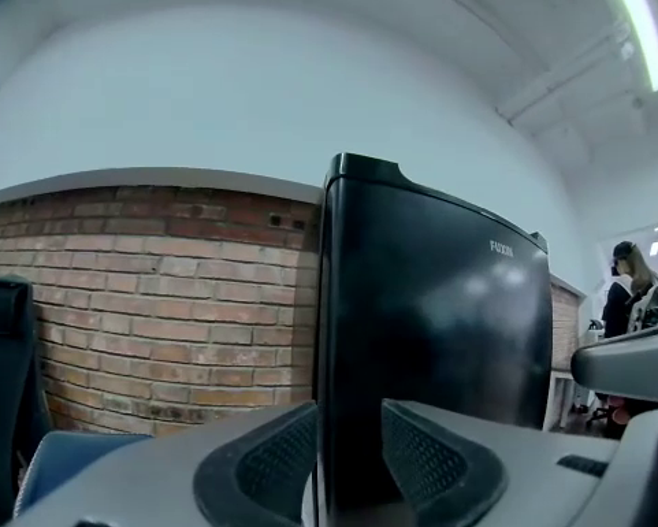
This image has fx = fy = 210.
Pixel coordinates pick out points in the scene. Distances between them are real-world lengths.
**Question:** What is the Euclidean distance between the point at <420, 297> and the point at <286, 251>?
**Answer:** 52.4 cm.

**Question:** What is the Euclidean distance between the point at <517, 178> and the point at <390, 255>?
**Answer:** 162.4 cm.

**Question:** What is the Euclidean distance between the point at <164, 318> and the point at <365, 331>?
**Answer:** 61.1 cm.

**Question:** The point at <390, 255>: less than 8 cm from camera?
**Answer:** No.

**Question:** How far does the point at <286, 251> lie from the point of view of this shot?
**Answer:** 64.5 cm.

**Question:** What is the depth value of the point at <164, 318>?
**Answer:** 49.7 cm.

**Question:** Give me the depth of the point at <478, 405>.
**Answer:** 14.9 cm.

